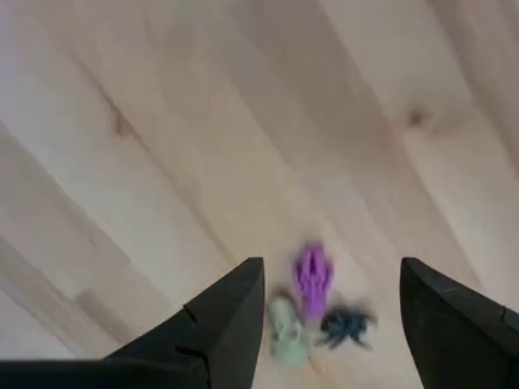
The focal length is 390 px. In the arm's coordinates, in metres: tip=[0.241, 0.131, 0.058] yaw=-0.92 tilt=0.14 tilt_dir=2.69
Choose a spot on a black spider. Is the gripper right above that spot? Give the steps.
Black spider: at (346, 322)
Going straight down, the gripper lands at: (347, 197)
Error right in the image ≈ 0.004 m
Error up in the image ≈ -0.064 m
Image right, in the arm's axes = (cos(yaw), sin(yaw)) = (cos(-0.92), sin(-0.92)) = (0.606, -0.796)
Image up, in the arm's axes = (-sin(yaw), cos(yaw)) = (0.796, 0.606)
Move = error right × image right + error up × image up = 0.004 × (0.606, -0.796) + (-0.064) × (0.796, 0.606) = (-0.049, -0.042) m
Target = tip + move = (0.241, 0.131) + (-0.049, -0.042) = (0.192, 0.089) m
Distance to move = √((-0.049)² + (-0.042)²) = 0.065 m
Lined up (within 0.02 m)? 0.065 ≥ 0.02, so no
